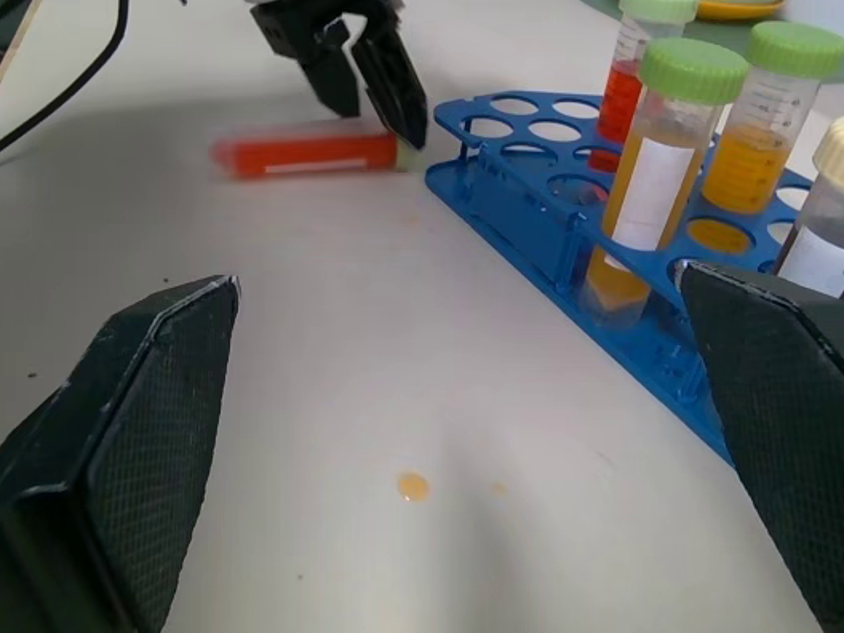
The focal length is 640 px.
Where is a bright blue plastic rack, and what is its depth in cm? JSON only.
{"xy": [525, 186], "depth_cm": 28.1}
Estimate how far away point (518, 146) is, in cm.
30.8
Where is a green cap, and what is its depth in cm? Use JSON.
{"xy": [684, 69], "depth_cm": 20.2}
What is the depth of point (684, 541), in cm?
19.6
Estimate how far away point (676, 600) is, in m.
0.181
